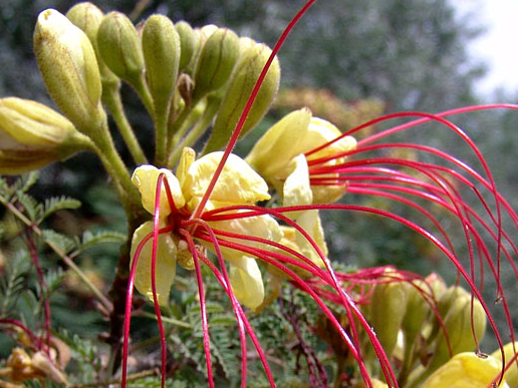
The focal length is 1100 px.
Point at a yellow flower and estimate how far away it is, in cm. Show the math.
Pixel: (196, 210)
Opposite edges: (146, 165), (264, 294)
Size in pixels = √((264 - 146)² + (294 - 165)²) = 175 px
Real size ≈ 3.5 cm
Distance from the camera = focal length · real size / size in pixels = 1100 · 3.5 / 175 = 22.0 cm
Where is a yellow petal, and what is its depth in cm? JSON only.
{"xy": [464, 378], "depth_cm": 24.5}
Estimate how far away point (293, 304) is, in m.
0.26
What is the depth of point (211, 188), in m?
0.22
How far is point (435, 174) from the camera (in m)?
0.26
